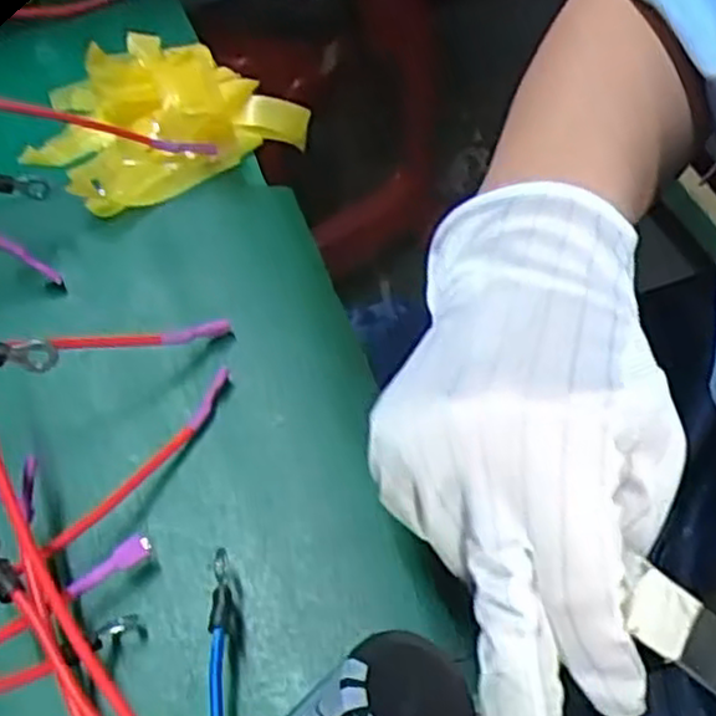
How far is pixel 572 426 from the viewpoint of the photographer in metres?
0.22

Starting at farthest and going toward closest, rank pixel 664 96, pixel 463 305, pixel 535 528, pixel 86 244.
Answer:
1. pixel 86 244
2. pixel 664 96
3. pixel 463 305
4. pixel 535 528

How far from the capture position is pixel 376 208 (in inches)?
47.36

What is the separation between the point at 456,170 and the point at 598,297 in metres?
1.19

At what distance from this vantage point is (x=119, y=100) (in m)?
0.40

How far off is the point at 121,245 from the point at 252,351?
0.08m

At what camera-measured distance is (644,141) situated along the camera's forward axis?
0.34 m

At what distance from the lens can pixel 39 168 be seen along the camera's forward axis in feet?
1.31

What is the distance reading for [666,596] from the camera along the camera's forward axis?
0.718 ft

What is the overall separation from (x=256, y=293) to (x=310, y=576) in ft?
0.40

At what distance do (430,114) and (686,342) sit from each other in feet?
3.01

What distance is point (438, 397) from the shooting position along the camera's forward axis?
23.7 cm

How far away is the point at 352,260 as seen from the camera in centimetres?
121.9

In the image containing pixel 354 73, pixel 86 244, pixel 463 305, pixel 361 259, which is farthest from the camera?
pixel 361 259

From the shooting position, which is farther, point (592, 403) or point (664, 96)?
point (664, 96)

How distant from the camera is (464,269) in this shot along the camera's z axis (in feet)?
0.91

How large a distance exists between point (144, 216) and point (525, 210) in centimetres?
17.6

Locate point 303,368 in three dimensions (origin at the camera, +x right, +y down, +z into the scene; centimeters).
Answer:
(-2.1, 0.4, 34.7)

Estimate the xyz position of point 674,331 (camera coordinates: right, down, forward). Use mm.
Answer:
(160, -13, 440)

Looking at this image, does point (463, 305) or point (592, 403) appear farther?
point (463, 305)

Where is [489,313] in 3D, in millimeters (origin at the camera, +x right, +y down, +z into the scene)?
(38, -13, 251)

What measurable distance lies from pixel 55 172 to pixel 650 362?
0.28 metres

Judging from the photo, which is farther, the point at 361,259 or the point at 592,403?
the point at 361,259
